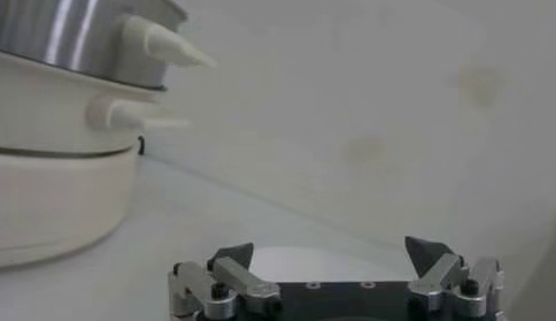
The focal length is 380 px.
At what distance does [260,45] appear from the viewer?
651 millimetres

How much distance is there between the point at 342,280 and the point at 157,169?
36.1cm

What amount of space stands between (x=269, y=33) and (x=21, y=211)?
1.569ft

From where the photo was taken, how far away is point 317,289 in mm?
165

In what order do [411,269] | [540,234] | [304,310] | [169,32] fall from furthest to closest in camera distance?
[540,234], [411,269], [169,32], [304,310]

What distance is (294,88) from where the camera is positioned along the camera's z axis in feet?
2.117

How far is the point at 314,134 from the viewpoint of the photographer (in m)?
0.651

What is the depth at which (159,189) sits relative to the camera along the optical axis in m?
0.557

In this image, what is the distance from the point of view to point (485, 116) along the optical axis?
61.2 cm

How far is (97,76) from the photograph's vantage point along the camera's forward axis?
272 millimetres

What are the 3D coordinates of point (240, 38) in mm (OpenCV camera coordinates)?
(-62, -208, 654)

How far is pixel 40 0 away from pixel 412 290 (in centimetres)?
25.7

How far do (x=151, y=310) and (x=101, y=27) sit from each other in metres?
0.207

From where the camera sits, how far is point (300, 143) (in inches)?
25.80

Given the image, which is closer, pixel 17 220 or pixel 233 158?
pixel 17 220

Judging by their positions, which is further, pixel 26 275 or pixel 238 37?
pixel 238 37

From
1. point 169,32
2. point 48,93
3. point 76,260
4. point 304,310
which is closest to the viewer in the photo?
point 304,310

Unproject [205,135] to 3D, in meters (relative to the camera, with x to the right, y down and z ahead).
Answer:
(-0.124, -0.044, 0.673)

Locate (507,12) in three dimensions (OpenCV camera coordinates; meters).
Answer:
(0.379, -0.245, 0.587)

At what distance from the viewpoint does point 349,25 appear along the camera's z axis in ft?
2.041

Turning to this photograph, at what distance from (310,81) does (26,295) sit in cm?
48.7

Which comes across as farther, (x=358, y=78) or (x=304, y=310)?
(x=358, y=78)

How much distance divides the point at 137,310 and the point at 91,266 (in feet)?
0.213
